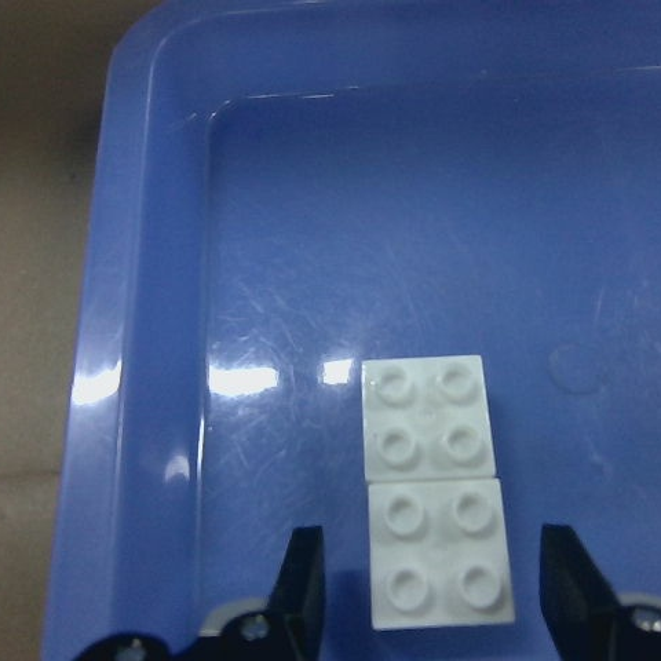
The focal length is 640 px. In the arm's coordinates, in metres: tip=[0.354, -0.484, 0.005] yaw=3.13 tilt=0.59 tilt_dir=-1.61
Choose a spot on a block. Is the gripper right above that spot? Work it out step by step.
Block: at (438, 533)
Going straight down, the gripper lands at: (431, 561)
Offset right in the image ≈ 0.001 m
Offset up in the image ≈ 0.005 m
Image right, in the arm's axes = (cos(yaw), sin(yaw)) = (cos(3.13), sin(3.13)) = (-1.000, 0.012)
Image up, in the arm's axes = (-sin(yaw), cos(yaw)) = (-0.012, -1.000)
Move = offset right * image right + offset up * image up = 0.001 * (-1.000, 0.012) + 0.005 * (-0.012, -1.000) = (-0.001, -0.005) m
New position = tip + move = (0.354, -0.484) + (-0.001, -0.005) = (0.353, -0.489) m
Length of the move = sqrt((-0.001)^2 + (-0.005)^2) = 0.005 m
Lined up (within 0.02 m)? 0.005 < 0.02, so yes
